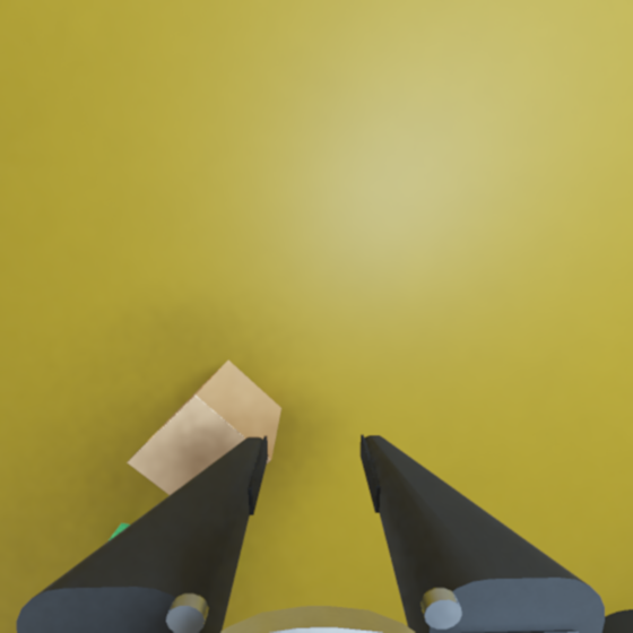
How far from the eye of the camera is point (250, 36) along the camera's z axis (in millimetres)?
147

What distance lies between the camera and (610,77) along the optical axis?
0.519 feet

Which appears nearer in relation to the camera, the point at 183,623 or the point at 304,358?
the point at 183,623

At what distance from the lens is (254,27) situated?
0.146m

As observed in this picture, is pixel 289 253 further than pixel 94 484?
No

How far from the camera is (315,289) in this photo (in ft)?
0.567

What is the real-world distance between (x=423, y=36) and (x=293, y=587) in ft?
1.390

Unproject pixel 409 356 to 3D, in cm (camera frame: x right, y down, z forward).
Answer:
(7.0, 3.0, 18.4)

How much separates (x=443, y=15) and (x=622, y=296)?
230 mm

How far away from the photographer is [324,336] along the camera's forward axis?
0.586 ft

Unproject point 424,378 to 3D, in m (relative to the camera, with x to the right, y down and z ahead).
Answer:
(0.083, 0.047, 0.187)

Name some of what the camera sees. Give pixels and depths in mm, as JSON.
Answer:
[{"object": "cube", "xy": [208, 428], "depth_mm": 128}]

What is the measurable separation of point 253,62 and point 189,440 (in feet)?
0.733

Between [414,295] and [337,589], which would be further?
[337,589]

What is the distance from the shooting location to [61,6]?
0.141m

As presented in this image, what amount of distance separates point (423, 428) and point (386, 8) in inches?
11.13

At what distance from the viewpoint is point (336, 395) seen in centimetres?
18.6

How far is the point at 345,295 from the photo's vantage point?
174 mm
